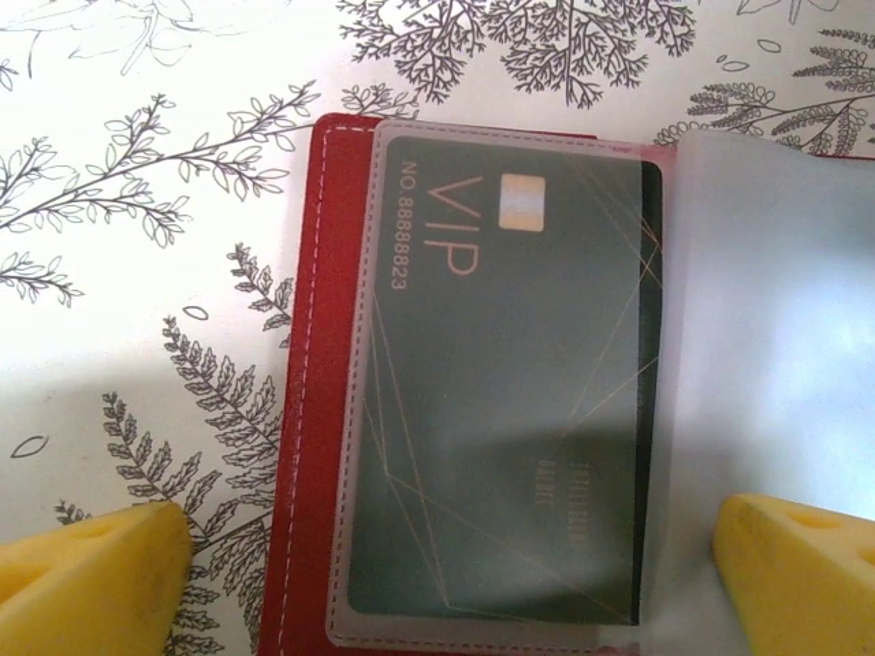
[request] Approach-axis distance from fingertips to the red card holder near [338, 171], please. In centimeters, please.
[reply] 3.6
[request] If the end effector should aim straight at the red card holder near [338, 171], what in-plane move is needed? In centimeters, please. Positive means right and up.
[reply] [-2.2, +5.4]
